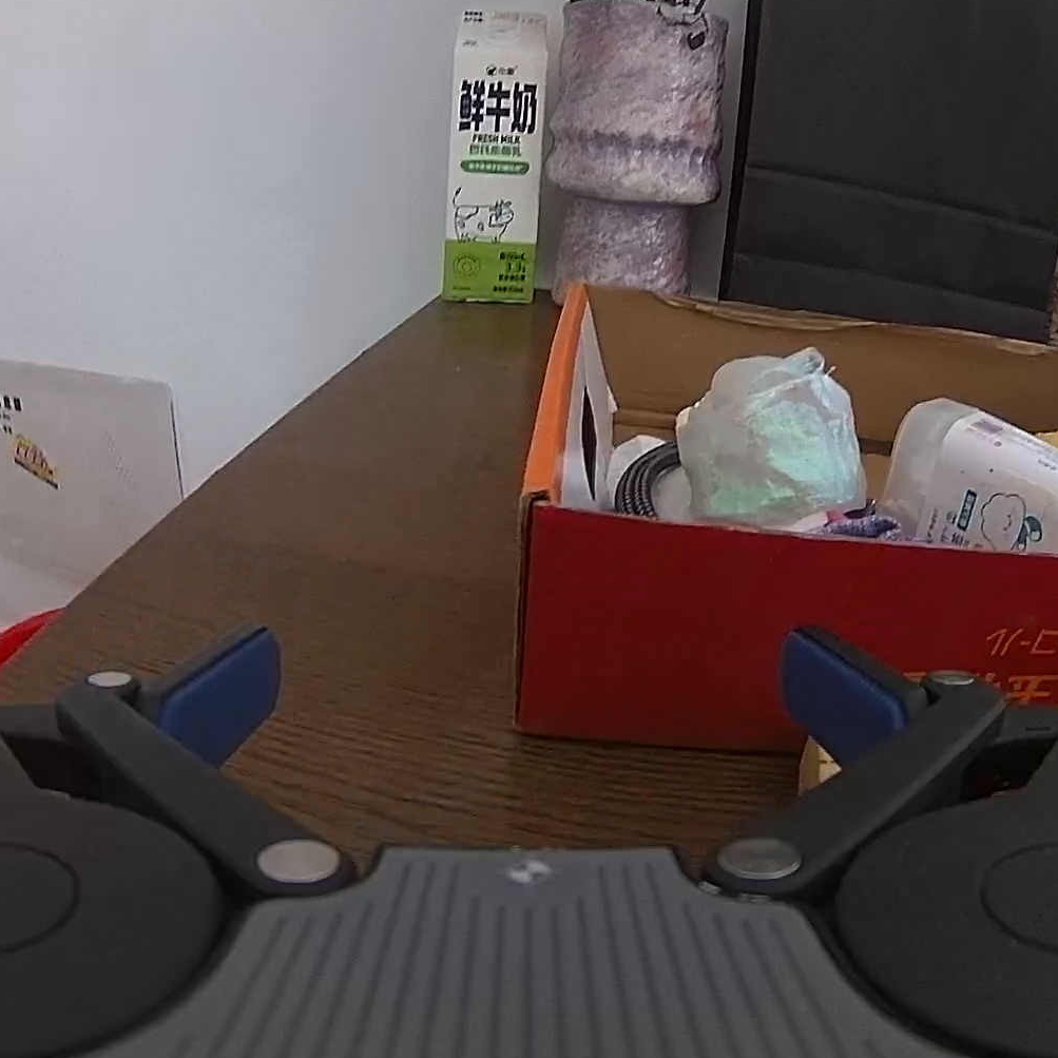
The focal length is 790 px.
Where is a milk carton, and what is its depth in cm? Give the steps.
Location: (495, 152)
Edges: (450, 154), (540, 160)
Size in the image = sqrt((540 - 450)^2 + (160 - 154)^2) = 90 px
Actual size ≈ 6.9 cm
Depth = focal length * actual size / size in the image = 790 * 6.9 / 90 = 60.6 cm
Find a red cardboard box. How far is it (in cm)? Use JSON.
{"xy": [749, 637], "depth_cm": 17.4}
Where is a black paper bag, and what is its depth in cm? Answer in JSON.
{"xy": [906, 132], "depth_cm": 49.4}
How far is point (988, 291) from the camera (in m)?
0.51
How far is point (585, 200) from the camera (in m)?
0.57
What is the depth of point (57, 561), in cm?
98.7
